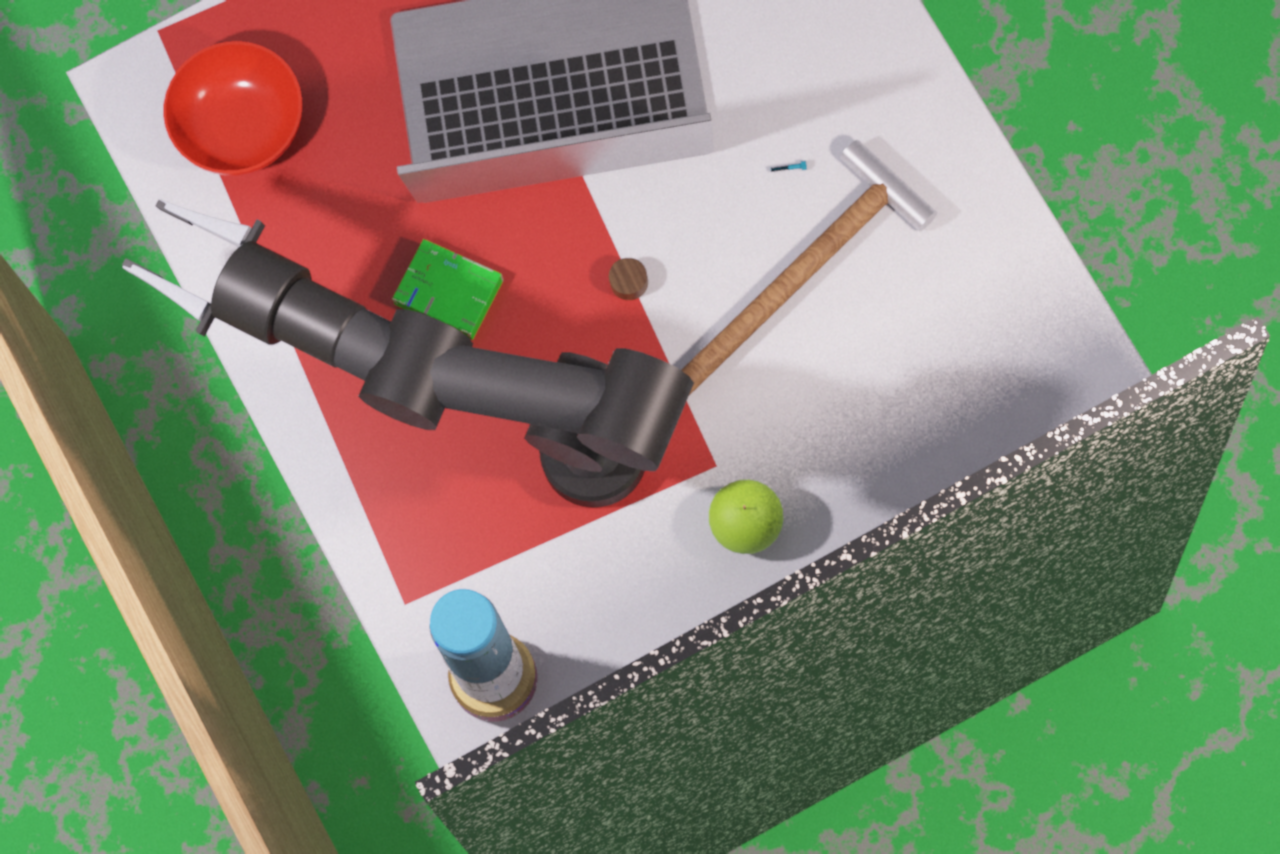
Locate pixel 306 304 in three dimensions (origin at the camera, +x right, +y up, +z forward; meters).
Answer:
(-0.310, 0.114, 3.192)

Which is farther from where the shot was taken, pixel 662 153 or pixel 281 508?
pixel 281 508

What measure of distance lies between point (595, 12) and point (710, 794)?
817mm

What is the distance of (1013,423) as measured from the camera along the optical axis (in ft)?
11.102

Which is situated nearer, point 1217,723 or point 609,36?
point 609,36

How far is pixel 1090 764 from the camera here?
4006mm

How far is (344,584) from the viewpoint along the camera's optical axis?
338.6 centimetres

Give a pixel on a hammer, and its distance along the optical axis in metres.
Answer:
(816, 255), 3.414 metres

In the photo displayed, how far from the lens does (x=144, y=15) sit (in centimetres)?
432.4

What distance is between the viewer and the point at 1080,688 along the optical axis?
158.63 inches

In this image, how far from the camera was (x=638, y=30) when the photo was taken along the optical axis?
3502 mm

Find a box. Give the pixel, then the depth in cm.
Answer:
(448, 288), 343.4 cm

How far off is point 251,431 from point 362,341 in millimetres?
1025

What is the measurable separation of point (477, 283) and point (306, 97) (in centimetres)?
27.8

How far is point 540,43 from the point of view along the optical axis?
350.5cm

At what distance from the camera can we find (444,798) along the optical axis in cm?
290.1

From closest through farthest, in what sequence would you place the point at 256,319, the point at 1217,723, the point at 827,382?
the point at 256,319 → the point at 827,382 → the point at 1217,723

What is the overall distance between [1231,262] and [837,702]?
978mm

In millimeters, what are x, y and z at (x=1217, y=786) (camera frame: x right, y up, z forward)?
(670, -417, 3990)
